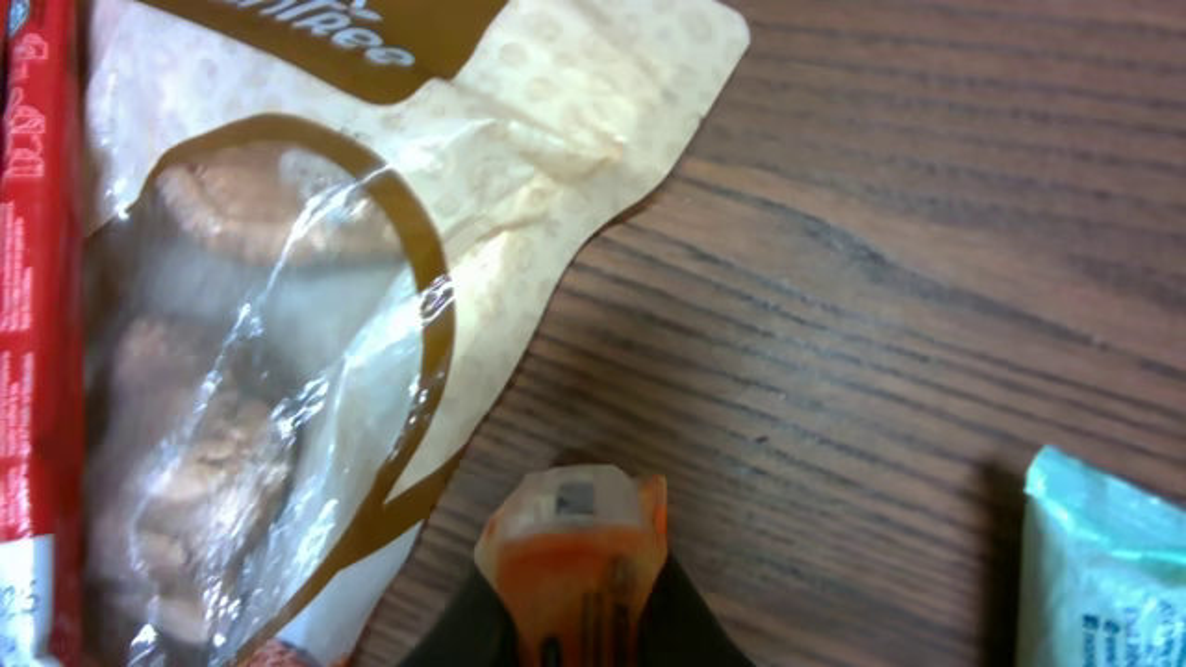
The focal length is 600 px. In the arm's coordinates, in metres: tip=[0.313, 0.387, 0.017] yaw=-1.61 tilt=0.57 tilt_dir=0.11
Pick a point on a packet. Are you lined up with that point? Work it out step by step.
Packet: at (367, 158)
Spot straight below the gripper: (586, 551)
Gap right in the image ~ -0.037 m
Gap up in the image ~ 0.065 m
Image right, in the arm's axes = (cos(yaw), sin(yaw)) = (cos(-1.61), sin(-1.61)) = (-0.039, -0.999)
Image up, in the arm's axes = (-sin(yaw), cos(yaw)) = (0.999, -0.039)
Move = gap right * image right + gap up * image up = -0.037 * (-0.039, -0.999) + 0.065 * (0.999, -0.039) = (0.066, 0.034) m
Target = tip + move = (0.313, 0.387) + (0.066, 0.034) = (0.379, 0.421) m
Length of the move = sqrt(0.066**2 + 0.034**2) = 0.074 m
Lined up (within 0.02 m)? 0.074 >= 0.02, so no
